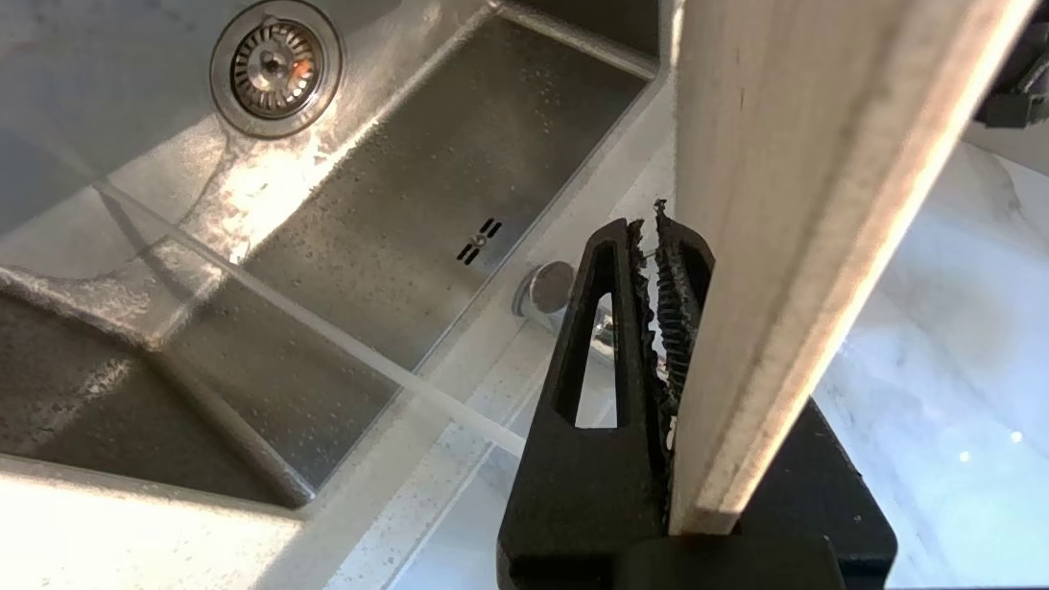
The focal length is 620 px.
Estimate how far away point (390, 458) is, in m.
0.502
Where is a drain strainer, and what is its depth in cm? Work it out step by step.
Position in the image: (277, 47)
Edge pixels: (210, 67), (340, 67)
Size in pixels = 340 - 210 = 130 px
True size: about 10.8 cm
Depth = focal length * true size / size in pixels = 620 * 10.8 / 130 = 51.5 cm
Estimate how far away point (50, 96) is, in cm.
37.9
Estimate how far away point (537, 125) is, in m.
0.599
